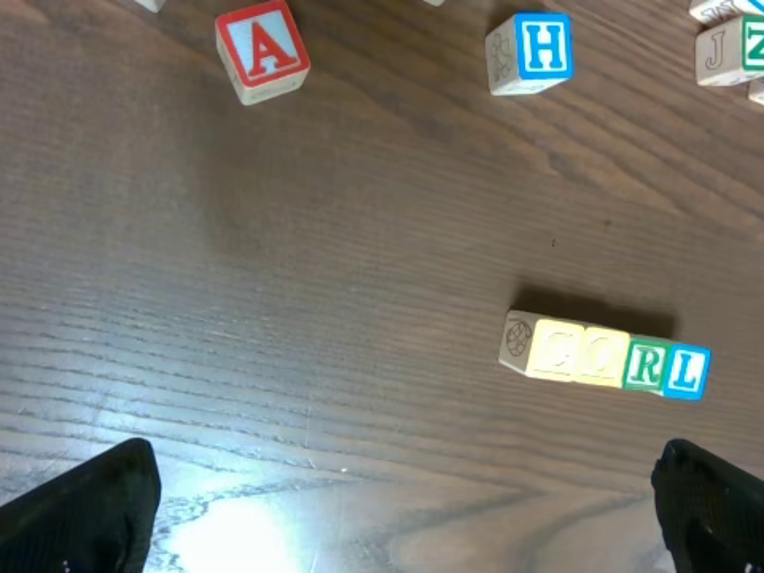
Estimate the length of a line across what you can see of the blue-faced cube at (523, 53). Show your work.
Actual span: about 4.1 cm
Opposite edges: (486, 56), (572, 50)
Apparent span = sqrt((572 - 486)^2 + (56 - 50)^2) = 86 px
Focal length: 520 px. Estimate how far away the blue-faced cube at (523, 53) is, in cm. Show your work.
Depth = focal length * actual span / apparent span = 520 * 4.1 / 86 = 24.8 cm
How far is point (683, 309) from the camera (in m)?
0.326
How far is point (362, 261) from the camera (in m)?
0.258
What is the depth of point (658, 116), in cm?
30.5
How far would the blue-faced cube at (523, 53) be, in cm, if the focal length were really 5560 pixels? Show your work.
Depth = focal length * actual span / apparent span = 5560 * 4.1 / 86 = 265.1 cm
